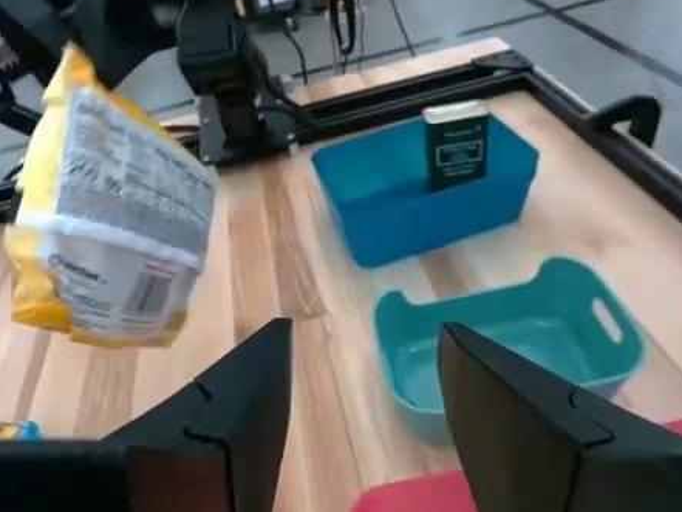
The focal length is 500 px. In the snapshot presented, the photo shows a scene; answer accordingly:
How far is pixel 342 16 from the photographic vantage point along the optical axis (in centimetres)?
159.2

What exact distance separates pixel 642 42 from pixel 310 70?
1747mm

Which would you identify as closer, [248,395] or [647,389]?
[248,395]

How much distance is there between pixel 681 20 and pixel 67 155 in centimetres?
338.8

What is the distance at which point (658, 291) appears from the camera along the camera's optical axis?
397 mm

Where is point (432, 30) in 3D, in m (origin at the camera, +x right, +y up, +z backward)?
(0.566, 1.408, -3.148)

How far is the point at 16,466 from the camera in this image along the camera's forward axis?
3.4cm

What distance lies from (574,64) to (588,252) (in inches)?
99.15

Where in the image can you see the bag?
(107,225)

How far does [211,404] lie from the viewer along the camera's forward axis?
67 mm

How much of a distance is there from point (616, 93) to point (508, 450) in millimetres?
2636

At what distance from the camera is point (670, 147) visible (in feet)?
6.44

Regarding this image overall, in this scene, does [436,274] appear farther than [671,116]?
No

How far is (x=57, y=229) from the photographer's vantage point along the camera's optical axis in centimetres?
18.6

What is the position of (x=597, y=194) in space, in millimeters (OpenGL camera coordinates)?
(246, 59, -491)

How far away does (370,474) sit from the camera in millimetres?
327

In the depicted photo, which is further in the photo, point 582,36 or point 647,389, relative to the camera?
point 582,36

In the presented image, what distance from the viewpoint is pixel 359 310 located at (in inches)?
16.94
